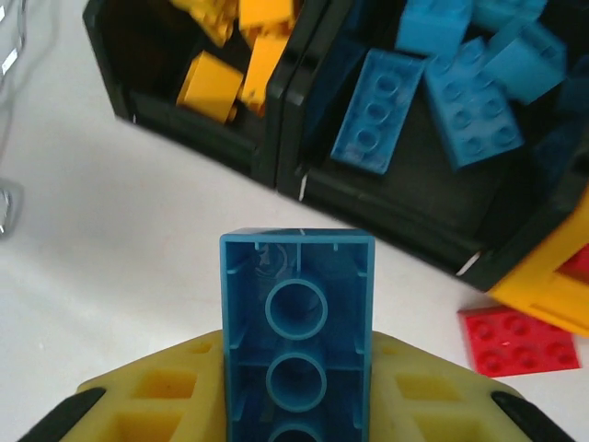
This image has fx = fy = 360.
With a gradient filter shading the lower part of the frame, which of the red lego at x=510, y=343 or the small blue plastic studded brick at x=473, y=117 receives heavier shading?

the red lego

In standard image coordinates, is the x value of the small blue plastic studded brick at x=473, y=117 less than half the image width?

no

